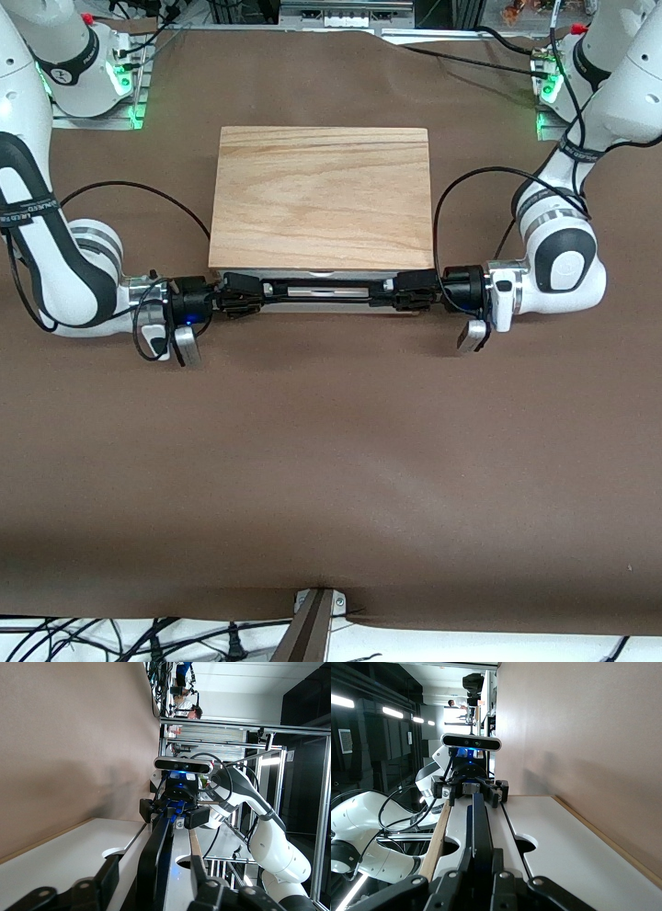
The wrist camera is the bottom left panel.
Give me the range from the camera to the handle at (161,839). A rough figure will do. Reply in plain English.
Answer:
Close to 0.18 m.
Report the depth value at pixel (144,788). A rough figure will do. Reply in plain English.
Answer:
Its depth is about 1.00 m.
In this image, is pixel (54,764) over 0.5 m away from the camera?
Answer:
no
Give me the difference in range between pixel (78,712) and pixel (83,886), the first being farther. A rough figure will do. Reply in plain English.
Answer:
My estimate is 0.21 m.
